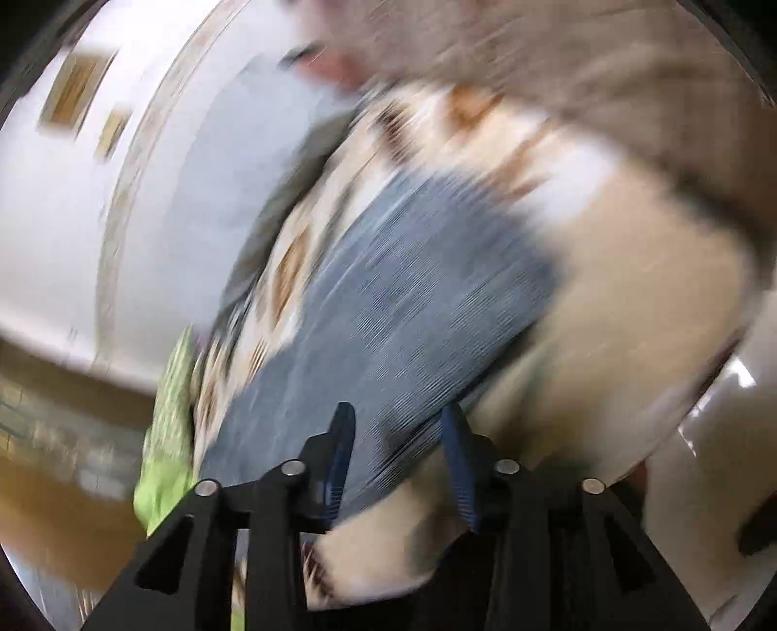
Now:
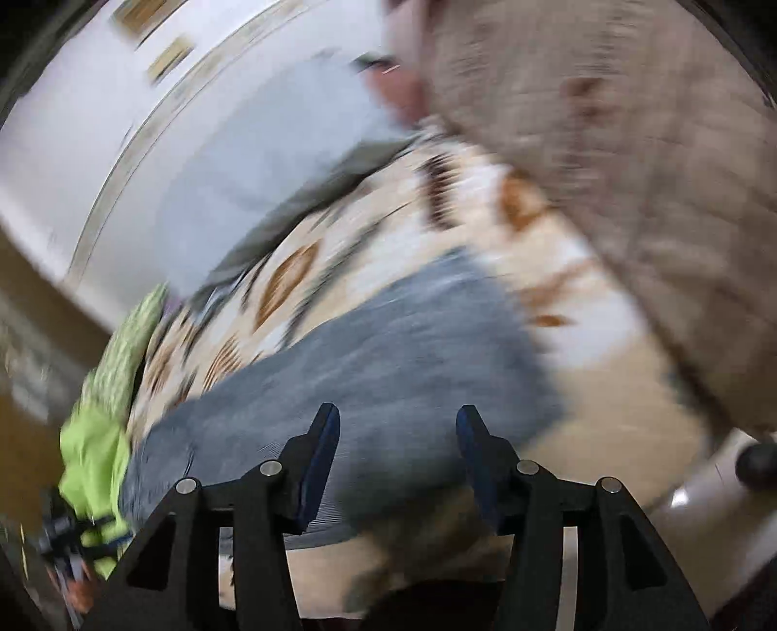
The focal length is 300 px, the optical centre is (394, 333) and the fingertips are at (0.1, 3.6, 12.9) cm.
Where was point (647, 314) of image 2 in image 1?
[619, 143]
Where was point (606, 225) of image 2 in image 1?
[545, 82]
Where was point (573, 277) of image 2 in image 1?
[533, 144]
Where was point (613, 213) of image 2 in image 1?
[543, 68]
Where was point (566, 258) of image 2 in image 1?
[523, 132]
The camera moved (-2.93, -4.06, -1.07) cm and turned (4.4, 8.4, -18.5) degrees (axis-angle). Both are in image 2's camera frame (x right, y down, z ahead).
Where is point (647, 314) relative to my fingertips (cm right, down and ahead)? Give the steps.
Same point in image 1: (619, 143)
Lens distortion: too large to triangulate
Depth ≈ 14.0 cm
Right of the camera ≈ 16.1 cm
Down from the camera ≈ -1.2 cm
From the fingertips = (right, down, depth) - fingertips = (16.1, -1.2, 14.0) - (0.1, 3.6, 12.9) = (16.0, -4.8, 1.1) cm
Between the fingers? no
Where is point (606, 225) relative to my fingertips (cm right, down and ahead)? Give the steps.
Same point in image 1: (545, 82)
Lens distortion: too large to triangulate
Depth ≈ 16.5 cm
Right of the camera ≈ 15.2 cm
Down from the camera ≈ -7.8 cm
From the fingertips = (right, down, depth) - fingertips = (15.2, -7.8, 16.5) - (0.1, 3.6, 12.9) = (15.1, -11.4, 3.6) cm
Between the fingers? no
